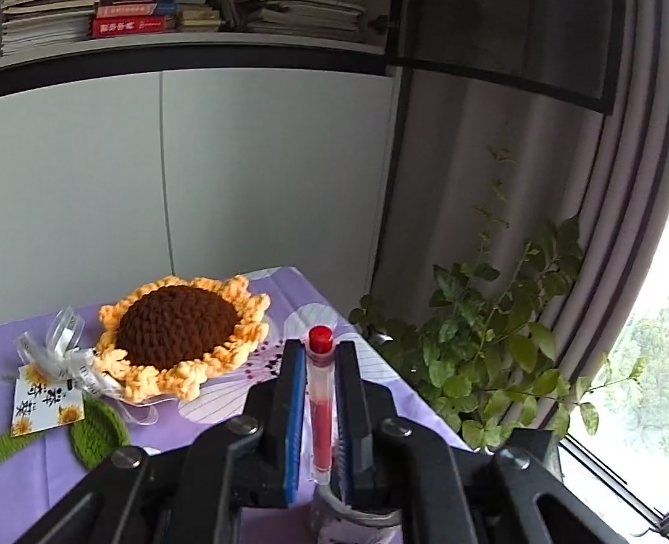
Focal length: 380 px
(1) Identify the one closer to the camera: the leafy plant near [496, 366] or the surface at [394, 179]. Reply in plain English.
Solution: It looks like the leafy plant near [496, 366] is nearer.
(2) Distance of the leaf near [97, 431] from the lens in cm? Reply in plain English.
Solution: Estimated at 29.0cm.
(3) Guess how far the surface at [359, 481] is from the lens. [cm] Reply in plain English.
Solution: Roughly 7.0cm from the viewpoint.
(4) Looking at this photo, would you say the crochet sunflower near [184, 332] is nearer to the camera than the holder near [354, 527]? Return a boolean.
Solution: False
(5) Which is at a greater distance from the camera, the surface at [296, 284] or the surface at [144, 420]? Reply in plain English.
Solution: The surface at [296, 284] lies farther out.
